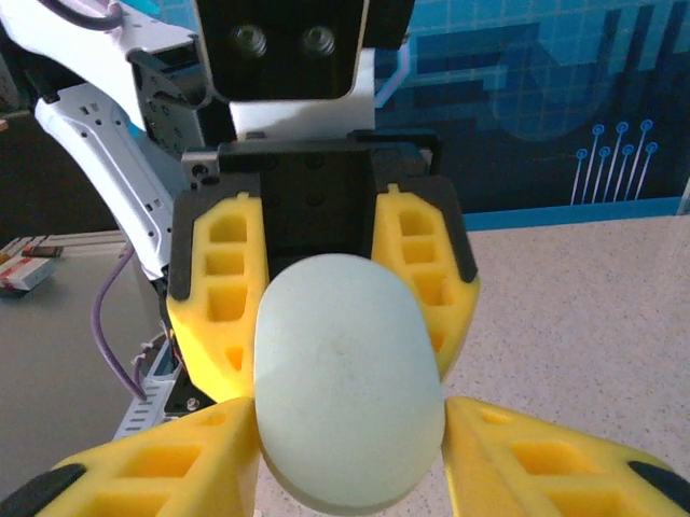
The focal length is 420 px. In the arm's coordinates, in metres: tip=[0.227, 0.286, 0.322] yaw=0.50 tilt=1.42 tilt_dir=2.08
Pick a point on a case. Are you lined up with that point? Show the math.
Case: pixel (347, 376)
Going straight down, the gripper lands at: (352, 419)
Offset right in the image ≈ 0.000 m
Offset up in the image ≈ 0.000 m
Image right, in the arm's axes = (cos(yaw), sin(yaw)) = (cos(0.50), sin(0.50)) = (0.878, 0.479)
Image up, in the arm's axes = (-sin(yaw), cos(yaw)) = (-0.479, 0.878)
Move = offset right · image right + offset up · image up = 0.000 · (0.878, 0.479) + 0.000 · (-0.479, 0.878) = (0.000, 0.000) m
New position = tip + move = (0.227, 0.286) + (0.000, 0.000) = (0.227, 0.286) m
Distance to move = √(0.000² + 0.000²) = 0.000 m
Lined up (within 0.02 m)? 0.000 < 0.02, so yes
